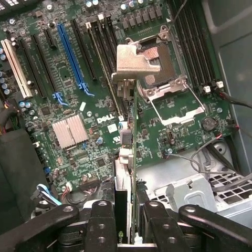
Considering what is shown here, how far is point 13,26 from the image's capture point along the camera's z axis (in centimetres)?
29.2

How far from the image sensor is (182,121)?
278 millimetres

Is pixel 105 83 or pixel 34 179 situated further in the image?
pixel 105 83

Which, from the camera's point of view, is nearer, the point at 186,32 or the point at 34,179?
the point at 34,179

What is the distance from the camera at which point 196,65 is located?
1.055 feet

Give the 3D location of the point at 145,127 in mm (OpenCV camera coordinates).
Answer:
(30, 3, 330)

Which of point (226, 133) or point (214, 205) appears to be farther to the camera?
point (226, 133)

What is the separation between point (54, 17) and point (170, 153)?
0.263 m

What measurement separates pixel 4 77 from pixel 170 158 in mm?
291

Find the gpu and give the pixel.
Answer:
[124,173]

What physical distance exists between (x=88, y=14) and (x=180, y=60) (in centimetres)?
15.2

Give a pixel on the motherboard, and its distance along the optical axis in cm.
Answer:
(70, 94), 31.2 cm

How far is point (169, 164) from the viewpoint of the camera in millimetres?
355

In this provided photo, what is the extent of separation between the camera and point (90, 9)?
0.300 metres

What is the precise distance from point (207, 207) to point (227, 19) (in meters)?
0.246

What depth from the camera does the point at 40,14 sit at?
293mm

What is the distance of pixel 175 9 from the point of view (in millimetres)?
311

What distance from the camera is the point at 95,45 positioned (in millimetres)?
279

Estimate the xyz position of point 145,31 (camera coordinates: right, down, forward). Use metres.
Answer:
(0.029, -0.141, 0.311)
